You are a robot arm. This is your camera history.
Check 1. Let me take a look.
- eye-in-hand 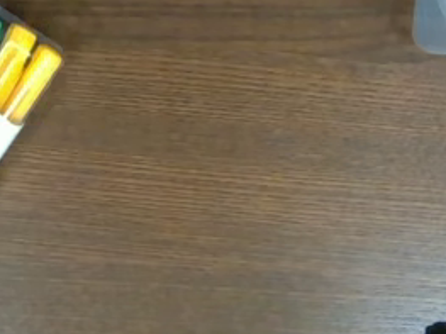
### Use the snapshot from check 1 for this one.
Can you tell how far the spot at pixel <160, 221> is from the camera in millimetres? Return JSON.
{"result_mm": 253}

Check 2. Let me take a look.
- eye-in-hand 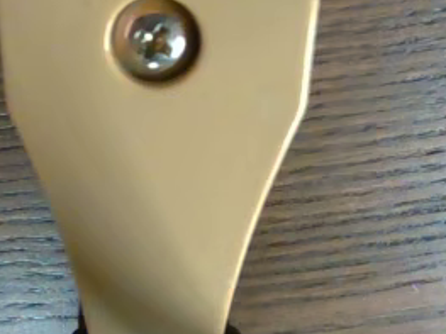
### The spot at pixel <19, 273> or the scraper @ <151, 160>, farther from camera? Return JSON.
{"result": "spot at pixel <19, 273>"}

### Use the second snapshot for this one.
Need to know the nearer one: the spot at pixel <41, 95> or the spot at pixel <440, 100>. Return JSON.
{"result": "spot at pixel <41, 95>"}

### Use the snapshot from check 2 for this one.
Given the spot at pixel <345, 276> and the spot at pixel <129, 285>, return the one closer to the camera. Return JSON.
{"result": "spot at pixel <129, 285>"}

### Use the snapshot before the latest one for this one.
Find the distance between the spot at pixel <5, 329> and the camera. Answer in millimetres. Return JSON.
{"result_mm": 252}

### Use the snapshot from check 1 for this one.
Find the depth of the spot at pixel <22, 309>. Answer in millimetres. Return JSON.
{"result_mm": 252}

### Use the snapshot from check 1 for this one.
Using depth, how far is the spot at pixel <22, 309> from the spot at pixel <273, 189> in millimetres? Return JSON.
{"result_mm": 130}

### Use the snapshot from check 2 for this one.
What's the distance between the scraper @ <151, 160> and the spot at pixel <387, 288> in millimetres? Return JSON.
{"result_mm": 55}

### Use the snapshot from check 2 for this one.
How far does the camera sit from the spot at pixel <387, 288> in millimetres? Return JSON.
{"result_mm": 95}

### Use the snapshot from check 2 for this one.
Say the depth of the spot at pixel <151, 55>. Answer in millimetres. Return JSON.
{"result_mm": 53}

